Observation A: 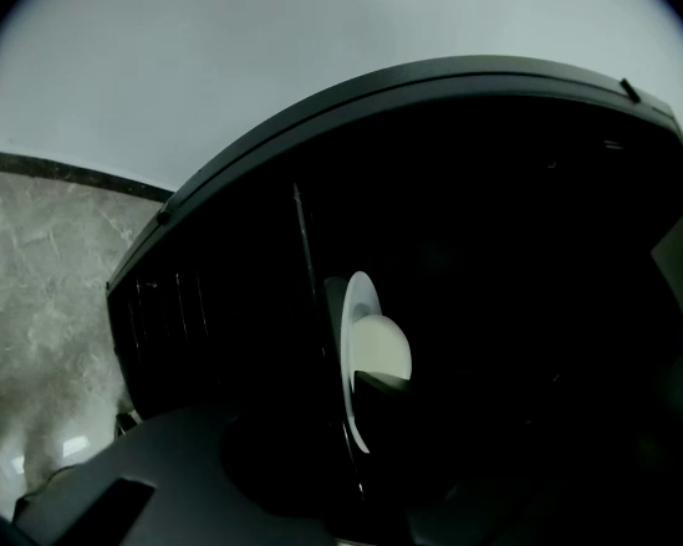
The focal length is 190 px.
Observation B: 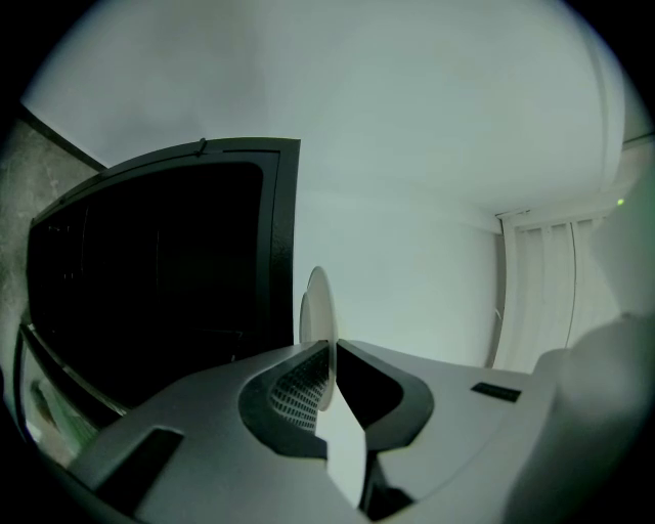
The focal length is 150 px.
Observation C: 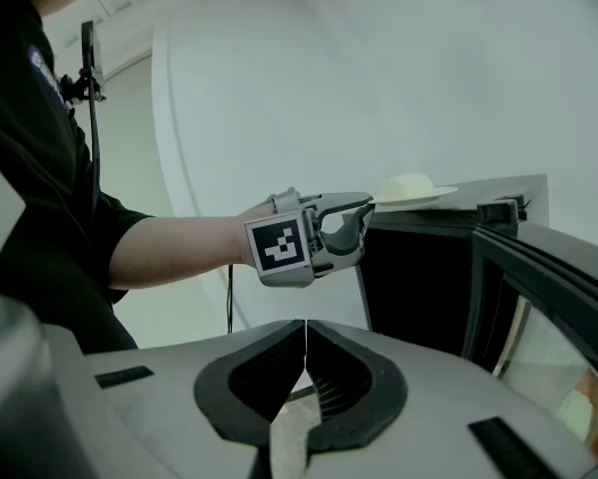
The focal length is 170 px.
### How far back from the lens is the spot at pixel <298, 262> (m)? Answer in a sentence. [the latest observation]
The range from the camera to the spot at pixel <298, 262> is 0.165 m.

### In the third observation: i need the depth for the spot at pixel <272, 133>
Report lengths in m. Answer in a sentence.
The camera is separated from the spot at pixel <272, 133> by 0.683 m.

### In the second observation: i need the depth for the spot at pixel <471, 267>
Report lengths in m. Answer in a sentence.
Seen from the camera, the spot at pixel <471, 267> lies at a depth of 0.861 m.

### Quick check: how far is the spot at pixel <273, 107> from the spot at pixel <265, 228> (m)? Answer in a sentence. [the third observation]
The spot at pixel <265, 228> lies at a distance from the spot at pixel <273, 107> of about 0.789 m.

